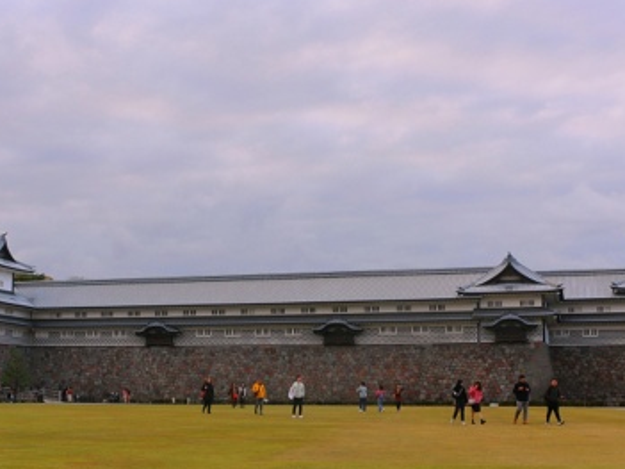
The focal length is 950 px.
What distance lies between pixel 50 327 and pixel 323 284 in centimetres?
2082

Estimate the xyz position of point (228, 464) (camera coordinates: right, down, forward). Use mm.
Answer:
(-1503, 4131, 16873)

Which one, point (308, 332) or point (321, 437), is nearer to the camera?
point (321, 437)

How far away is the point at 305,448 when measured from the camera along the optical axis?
68.4 feet

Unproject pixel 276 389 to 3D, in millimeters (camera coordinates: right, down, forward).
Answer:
(-2456, 10685, 65058)

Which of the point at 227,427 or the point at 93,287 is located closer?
the point at 227,427

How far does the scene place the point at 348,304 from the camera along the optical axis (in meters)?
66.1

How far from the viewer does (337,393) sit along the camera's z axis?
2519 inches

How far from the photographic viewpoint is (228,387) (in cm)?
6560

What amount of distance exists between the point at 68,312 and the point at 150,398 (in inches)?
394

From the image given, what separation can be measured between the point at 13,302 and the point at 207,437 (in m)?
48.8

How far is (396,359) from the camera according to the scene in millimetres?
63638

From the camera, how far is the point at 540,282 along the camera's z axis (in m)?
62.5

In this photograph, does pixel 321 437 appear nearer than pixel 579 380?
Yes

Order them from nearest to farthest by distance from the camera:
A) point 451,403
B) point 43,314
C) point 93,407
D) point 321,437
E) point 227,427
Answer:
point 321,437 → point 227,427 → point 93,407 → point 451,403 → point 43,314

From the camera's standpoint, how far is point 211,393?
3963 centimetres

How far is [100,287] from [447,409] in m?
33.5

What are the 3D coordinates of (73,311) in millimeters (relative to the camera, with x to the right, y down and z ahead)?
(-18051, 5796, 71098)

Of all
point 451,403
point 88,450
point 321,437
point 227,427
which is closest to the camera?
point 88,450

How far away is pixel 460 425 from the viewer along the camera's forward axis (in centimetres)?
3205

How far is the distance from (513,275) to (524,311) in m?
2.56

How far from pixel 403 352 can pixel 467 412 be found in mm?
18448

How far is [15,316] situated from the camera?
69.1 metres
